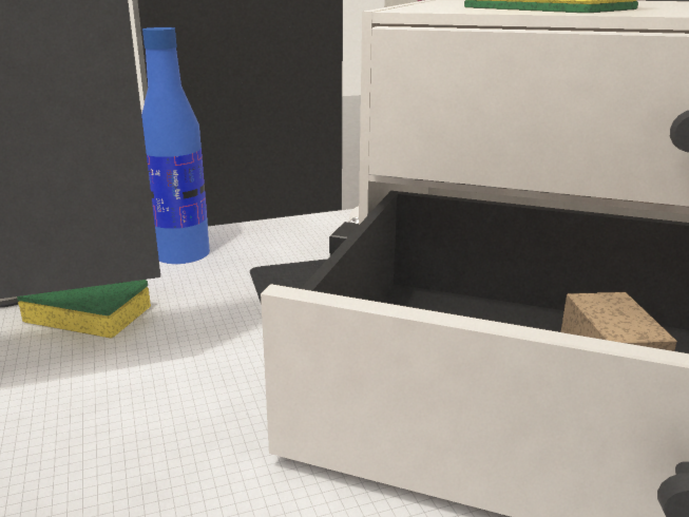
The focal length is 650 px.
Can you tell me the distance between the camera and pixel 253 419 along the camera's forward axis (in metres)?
0.44

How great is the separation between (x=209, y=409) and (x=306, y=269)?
0.24 m

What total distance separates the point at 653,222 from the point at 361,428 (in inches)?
11.88

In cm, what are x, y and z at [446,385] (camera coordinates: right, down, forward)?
(5.2, 6.5, 33.5)

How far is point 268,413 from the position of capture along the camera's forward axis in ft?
1.26

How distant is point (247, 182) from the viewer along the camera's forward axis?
1978 millimetres

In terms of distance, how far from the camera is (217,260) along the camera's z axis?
685 mm

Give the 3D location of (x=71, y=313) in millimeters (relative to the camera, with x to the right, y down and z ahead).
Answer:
(-229, 46, 536)

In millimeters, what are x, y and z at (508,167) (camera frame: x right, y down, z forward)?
(120, -67, 479)

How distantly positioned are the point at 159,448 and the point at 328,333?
152 millimetres

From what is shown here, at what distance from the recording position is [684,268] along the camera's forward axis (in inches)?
20.43

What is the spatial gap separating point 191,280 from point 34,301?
5.83 inches

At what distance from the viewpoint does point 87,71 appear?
1.309 ft

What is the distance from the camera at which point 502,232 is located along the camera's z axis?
1.825ft

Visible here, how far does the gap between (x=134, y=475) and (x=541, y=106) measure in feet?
1.19

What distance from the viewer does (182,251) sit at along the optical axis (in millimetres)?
670

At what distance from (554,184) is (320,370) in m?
0.23

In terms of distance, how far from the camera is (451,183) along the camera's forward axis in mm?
498
